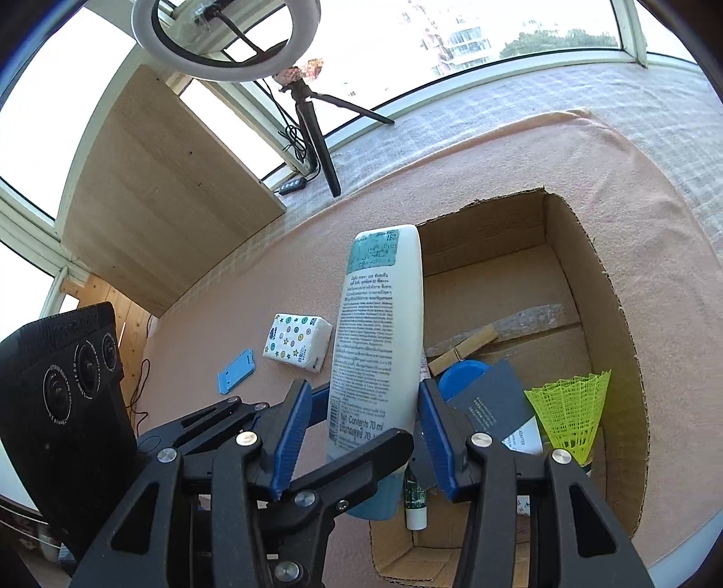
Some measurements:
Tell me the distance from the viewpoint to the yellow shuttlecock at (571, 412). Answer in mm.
120 millimeters, roughly.
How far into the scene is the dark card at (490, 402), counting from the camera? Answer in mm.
It's 167 millimeters away.
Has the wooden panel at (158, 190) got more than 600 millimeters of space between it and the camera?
no
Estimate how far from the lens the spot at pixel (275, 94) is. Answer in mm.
Around 374 millimeters.
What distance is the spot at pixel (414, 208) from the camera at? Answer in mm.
303 millimeters, roughly.
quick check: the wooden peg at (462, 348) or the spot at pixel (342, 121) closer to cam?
The closer one is the wooden peg at (462, 348).
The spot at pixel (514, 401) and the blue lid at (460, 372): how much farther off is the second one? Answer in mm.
Estimated 34 millimeters.
